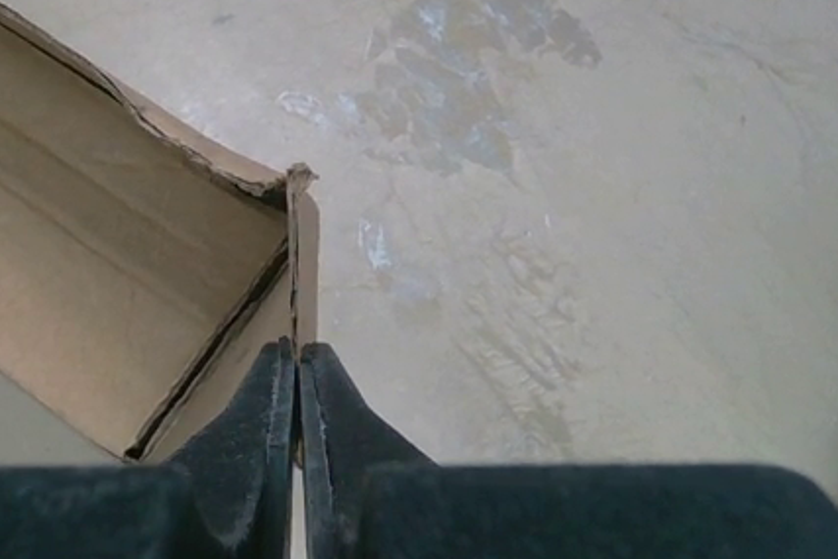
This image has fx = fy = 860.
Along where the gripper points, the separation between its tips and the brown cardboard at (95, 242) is 2.9 centimetres.
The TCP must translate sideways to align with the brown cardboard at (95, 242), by 4.2 centimetres to the left.
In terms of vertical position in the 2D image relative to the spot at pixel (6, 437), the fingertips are further up.
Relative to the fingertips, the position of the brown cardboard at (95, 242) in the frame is higher.
